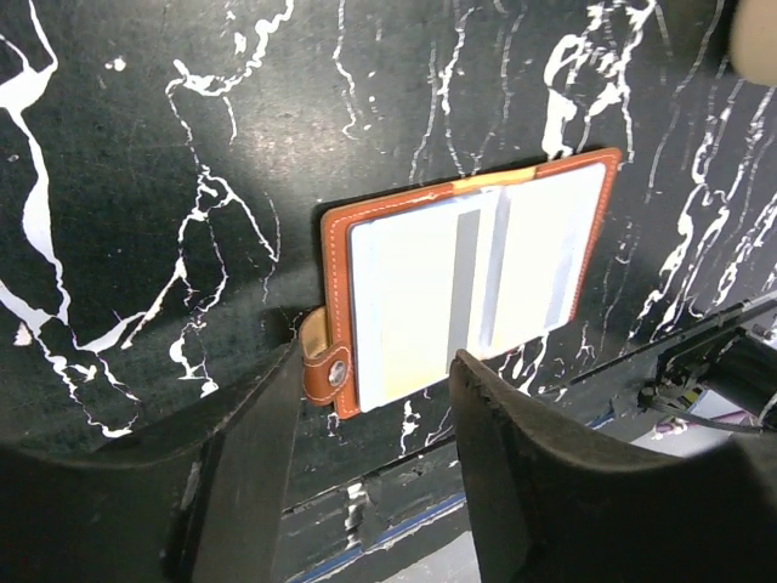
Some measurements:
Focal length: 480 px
Operator: Does the end effector need a leftward or rightward shift to align with the card holder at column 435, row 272?
Robot: right
Operator: How much farther forward along the gripper's pointing direction is the card holder than the fingertips?
Robot: 2.1 inches
